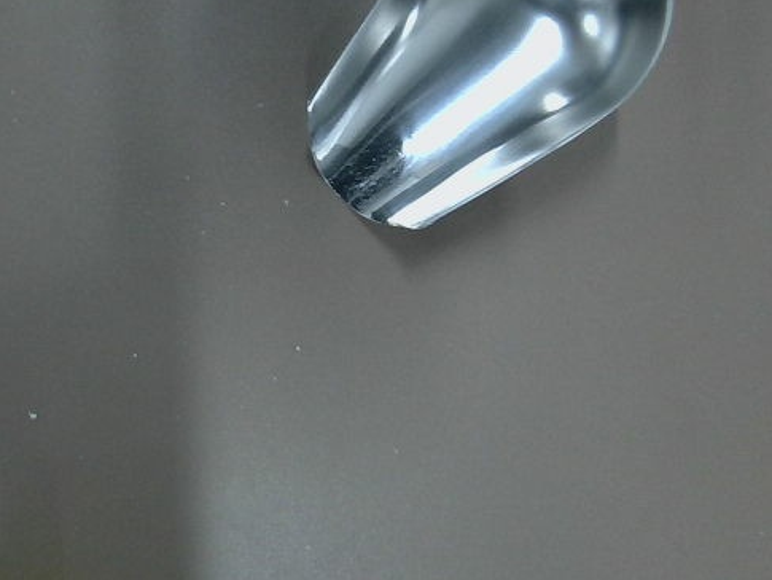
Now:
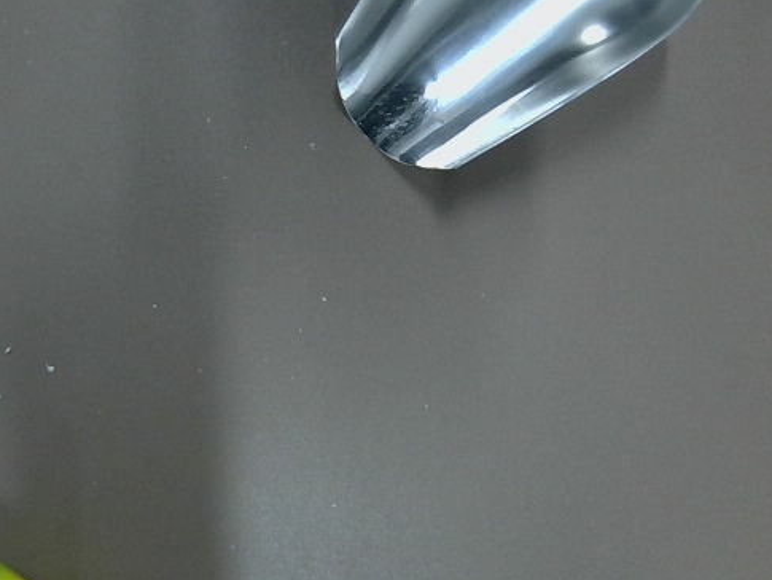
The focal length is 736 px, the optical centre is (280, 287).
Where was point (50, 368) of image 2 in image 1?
[32, 416]
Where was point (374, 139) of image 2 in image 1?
[346, 197]
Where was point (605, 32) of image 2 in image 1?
[563, 100]
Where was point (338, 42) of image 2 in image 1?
[311, 106]
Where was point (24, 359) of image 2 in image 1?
[7, 407]
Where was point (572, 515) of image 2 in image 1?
[535, 554]
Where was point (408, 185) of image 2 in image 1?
[377, 241]
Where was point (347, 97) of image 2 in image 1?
[321, 158]
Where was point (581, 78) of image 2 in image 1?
[542, 143]
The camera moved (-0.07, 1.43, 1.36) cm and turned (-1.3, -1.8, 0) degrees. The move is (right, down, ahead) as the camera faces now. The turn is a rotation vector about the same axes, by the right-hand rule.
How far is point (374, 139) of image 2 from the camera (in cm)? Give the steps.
Same point in image 1: (346, 197)
Lens distortion: small
With the camera's turn undone = (346, 197) rotated by (1.3, 1.8, 0) degrees = (370, 180)
Parallax in y = 180 - 139 = 41 px
Pixels from centre = 180 - 287 = -107 px
Depth = (focal length · move down - pixels from centre · move ahead) / parallax = (736 · 1.43 - (-107) · 1.36) / 41 = (1052.48 - (-145.52)) / 41 = 1198 / 41 = 29.2 cm
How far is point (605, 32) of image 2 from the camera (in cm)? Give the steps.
Same point in image 1: (563, 100)
Lens distortion: small
With the camera's turn undone = (563, 100) rotated by (1.3, 1.8, 0) degrees = (592, 80)
Parallax in y = 80 - 32 = 48 px
Pixels from centre = 80 - 287 = -207 px
Depth = (focal length · move down - pixels from centre · move ahead) / parallax = (736 · 1.43 - (-207) · 1.36) / 48 = (1052.48 - (-281.52)) / 48 = 1334 / 48 = 27.8 cm
